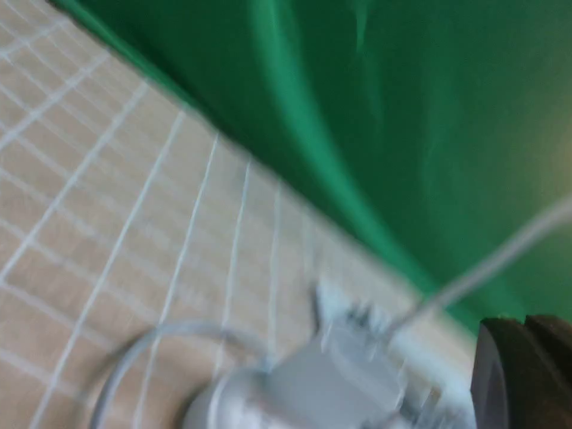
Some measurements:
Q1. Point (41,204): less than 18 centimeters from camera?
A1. No.

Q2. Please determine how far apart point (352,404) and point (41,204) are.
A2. Around 253 millimeters.

